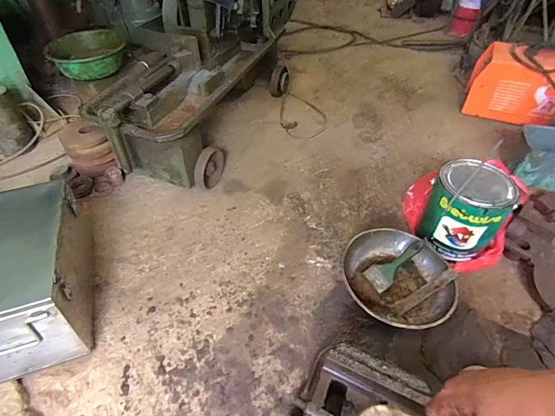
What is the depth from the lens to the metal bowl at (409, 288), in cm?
81.0
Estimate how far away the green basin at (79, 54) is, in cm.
152.4
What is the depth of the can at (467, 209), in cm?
84.5
